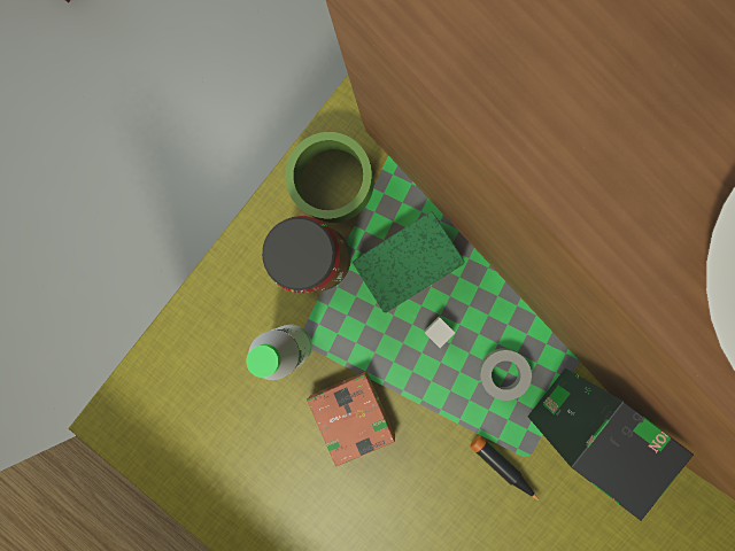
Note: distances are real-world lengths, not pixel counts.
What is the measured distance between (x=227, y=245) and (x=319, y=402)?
0.211 metres

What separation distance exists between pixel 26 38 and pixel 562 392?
4.826 feet

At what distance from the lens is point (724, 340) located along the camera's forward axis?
331 mm

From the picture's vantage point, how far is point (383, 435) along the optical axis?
2.246ft

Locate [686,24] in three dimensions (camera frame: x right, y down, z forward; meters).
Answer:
(0.179, -0.141, 0.349)

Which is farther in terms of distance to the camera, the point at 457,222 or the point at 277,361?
the point at 457,222

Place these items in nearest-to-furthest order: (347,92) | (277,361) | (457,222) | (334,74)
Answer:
1. (277,361)
2. (457,222)
3. (347,92)
4. (334,74)

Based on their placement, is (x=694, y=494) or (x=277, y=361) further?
(x=694, y=494)

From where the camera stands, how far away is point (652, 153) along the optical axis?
350 mm

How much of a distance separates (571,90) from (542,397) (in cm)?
42.9

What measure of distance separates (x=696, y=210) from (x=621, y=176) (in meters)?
0.045

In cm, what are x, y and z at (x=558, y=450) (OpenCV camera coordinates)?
(17.1, 15.7, 55.7)

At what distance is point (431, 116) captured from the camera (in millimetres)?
386

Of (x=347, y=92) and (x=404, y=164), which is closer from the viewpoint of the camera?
(x=404, y=164)

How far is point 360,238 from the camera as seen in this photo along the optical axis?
717 millimetres

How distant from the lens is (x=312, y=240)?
58.2 cm

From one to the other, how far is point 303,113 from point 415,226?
33.16 inches

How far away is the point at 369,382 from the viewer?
68.9 centimetres

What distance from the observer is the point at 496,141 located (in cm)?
35.6

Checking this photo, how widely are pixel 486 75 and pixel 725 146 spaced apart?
139 mm

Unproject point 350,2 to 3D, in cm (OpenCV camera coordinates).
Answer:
(-1.0, -15.9, 36.3)

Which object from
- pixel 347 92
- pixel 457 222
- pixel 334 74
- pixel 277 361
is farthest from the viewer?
pixel 334 74

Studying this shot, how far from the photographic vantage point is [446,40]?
1.177 feet
